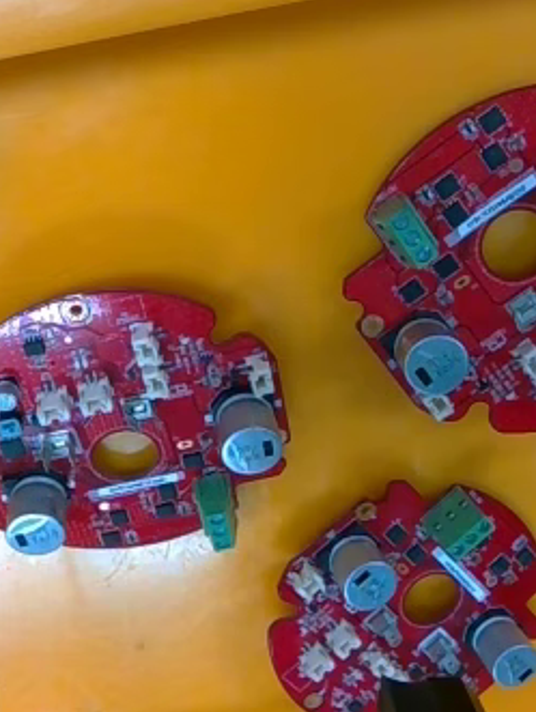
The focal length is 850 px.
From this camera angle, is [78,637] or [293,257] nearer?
[293,257]

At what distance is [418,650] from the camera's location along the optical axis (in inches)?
11.01

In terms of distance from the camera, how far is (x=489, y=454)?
260 millimetres

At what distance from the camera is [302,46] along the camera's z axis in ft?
0.65

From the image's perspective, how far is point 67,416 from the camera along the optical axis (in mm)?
220

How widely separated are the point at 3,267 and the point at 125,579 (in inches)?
4.24

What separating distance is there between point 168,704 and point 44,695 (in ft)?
0.14

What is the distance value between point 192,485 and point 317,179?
93 millimetres

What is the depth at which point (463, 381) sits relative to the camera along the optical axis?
0.708 feet

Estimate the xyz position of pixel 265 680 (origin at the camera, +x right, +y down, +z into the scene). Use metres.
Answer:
(-0.001, 0.109, 0.290)

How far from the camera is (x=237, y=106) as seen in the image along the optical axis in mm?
202

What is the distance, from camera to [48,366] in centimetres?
21.3

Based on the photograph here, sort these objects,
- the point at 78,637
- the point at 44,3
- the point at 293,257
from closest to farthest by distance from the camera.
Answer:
1. the point at 44,3
2. the point at 293,257
3. the point at 78,637

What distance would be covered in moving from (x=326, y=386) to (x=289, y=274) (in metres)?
0.04

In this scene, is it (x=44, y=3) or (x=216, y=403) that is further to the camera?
(x=216, y=403)

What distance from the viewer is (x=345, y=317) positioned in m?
0.23

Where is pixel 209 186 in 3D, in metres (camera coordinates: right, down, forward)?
(-0.015, -0.043, 0.210)

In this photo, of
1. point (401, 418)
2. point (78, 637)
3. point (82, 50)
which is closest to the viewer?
point (82, 50)

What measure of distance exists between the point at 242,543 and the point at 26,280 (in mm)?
105

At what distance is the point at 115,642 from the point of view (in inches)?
10.78

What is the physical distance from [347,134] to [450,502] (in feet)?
0.38

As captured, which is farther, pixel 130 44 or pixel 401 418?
pixel 401 418

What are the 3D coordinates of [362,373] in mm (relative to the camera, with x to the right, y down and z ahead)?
(26, 5, 240)
